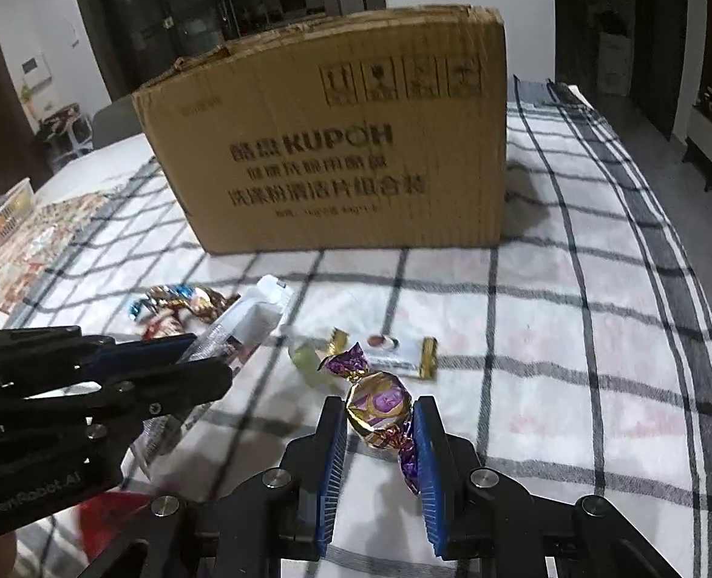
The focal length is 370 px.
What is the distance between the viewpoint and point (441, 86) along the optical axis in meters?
0.167

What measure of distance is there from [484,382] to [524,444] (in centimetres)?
3.9

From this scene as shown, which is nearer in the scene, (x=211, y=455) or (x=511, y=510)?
(x=511, y=510)

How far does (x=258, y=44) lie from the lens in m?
0.284

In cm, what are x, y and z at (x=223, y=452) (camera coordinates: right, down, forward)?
(-7.1, 8.5, 17.7)

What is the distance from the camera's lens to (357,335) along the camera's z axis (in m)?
0.213

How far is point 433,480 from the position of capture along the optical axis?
7.7 cm

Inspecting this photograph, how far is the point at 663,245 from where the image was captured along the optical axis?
21.2cm

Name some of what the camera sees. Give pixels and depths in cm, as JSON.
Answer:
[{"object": "pale green sweet", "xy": [303, 359], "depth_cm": 17.5}]

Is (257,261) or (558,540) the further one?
(257,261)

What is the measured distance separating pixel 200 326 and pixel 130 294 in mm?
110

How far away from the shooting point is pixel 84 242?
0.408 metres

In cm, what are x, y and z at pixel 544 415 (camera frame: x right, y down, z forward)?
(9.0, 6.0, 15.6)

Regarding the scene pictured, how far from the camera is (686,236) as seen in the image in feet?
3.808

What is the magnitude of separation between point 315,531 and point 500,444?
117mm

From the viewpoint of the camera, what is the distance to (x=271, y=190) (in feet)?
0.781

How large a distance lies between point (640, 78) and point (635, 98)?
0.659ft

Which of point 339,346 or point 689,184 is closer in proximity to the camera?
point 339,346
